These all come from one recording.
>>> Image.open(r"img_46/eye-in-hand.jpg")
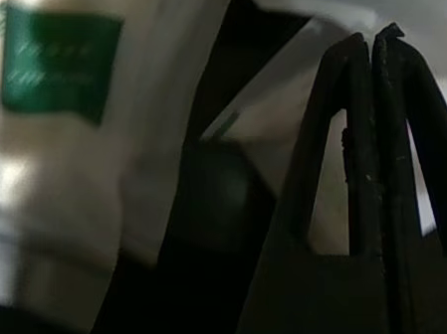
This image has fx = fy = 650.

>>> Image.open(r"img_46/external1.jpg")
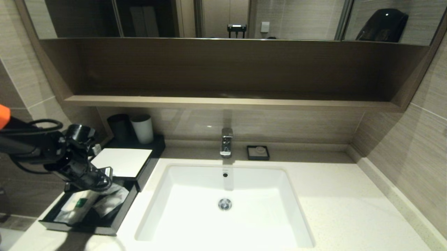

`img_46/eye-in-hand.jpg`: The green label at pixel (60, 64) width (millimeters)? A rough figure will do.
24 mm
